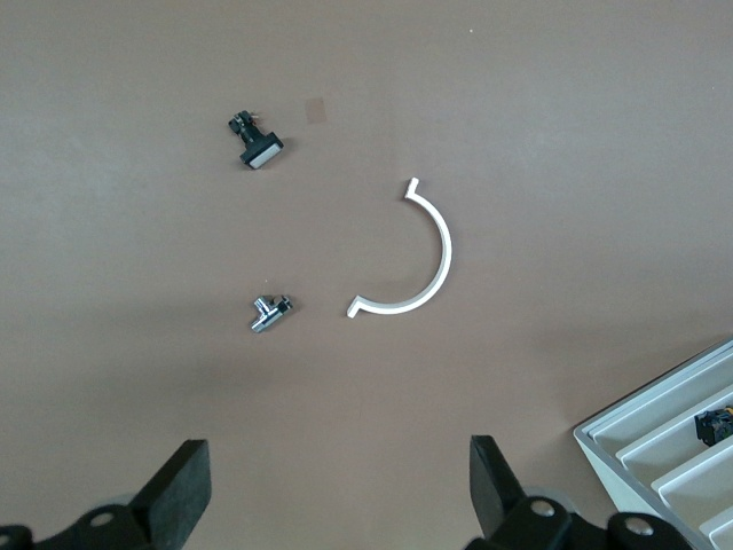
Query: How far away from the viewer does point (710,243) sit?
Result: 59.8 cm
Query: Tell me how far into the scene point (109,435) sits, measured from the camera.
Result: 60.3 cm
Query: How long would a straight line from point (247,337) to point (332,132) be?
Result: 28.8 cm
